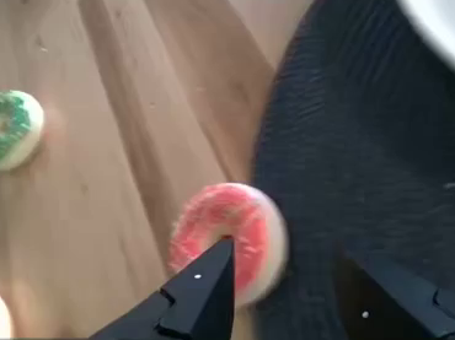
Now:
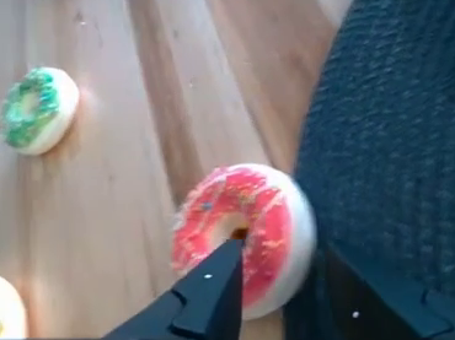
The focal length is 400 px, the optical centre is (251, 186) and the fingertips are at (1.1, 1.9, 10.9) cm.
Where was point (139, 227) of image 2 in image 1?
[117, 234]
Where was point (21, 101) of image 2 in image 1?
out of view
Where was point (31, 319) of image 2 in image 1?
[17, 321]
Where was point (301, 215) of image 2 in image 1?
[276, 226]
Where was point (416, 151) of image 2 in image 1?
[340, 169]
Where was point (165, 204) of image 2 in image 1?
[137, 209]
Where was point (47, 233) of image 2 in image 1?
[24, 243]
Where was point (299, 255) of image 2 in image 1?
[275, 258]
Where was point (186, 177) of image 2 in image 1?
[154, 186]
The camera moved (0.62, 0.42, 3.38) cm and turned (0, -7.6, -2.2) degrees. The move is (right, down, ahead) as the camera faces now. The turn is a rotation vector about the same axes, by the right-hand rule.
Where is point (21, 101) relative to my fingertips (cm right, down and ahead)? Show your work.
Match in image 1: out of view, so can't triangulate
Depth: about 21.4 cm
Right of the camera: about -12.5 cm
Down from the camera: about -4.6 cm
From the fingertips = (right, down, depth) - fingertips = (-12.5, -4.6, 21.4) - (1.1, 1.9, 10.9) = (-13.6, -6.5, 10.5) cm
Is that point where the fingertips would close? no
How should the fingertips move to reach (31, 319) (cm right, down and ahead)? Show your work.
Match in image 1: (17, 321)
Lens distortion: small
Corrected for the turn = (17, 321) rotated by (0, 7.6, 2.2) degrees = (79, 305)
Parallax in x = 79 - 31 = 48 px
Pixels from centre = 79 - 251 = -172 px
Depth = (focal length * move right - pixels from centre * move ahead) / parallax = (400 * 0.62 - (-172) * 3.38) / 48 = (248 - (-581.36)) / 48 = 829.36 / 48 = 17.3 cm
Right of the camera = (x - centre x) * depth / focal length = (31 - 251) * 17.3 / 400 = -9.5 cm
Down from the camera = (y - centre y) * depth / focal length = (319 - 186) * 17.3 / 400 = 5.8 cm
From the fingertips = (right, down, depth) - fingertips = (-9.5, 5.8, 17.3) - (1.1, 1.9, 10.9) = (-10.6, 3.9, 6.4) cm
Is that point where the fingertips would close? no
